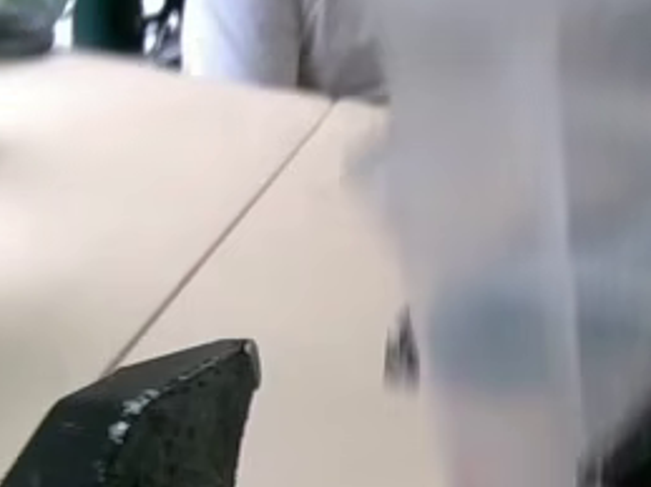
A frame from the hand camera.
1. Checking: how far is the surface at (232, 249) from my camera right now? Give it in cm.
About 53.4 cm
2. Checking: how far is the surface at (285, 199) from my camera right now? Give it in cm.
About 59.0 cm
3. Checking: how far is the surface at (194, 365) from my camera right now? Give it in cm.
About 9.1 cm
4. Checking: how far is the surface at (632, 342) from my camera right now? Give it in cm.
About 13.1 cm
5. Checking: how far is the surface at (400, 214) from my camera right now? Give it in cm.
About 13.2 cm
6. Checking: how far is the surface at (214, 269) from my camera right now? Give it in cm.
About 51.5 cm
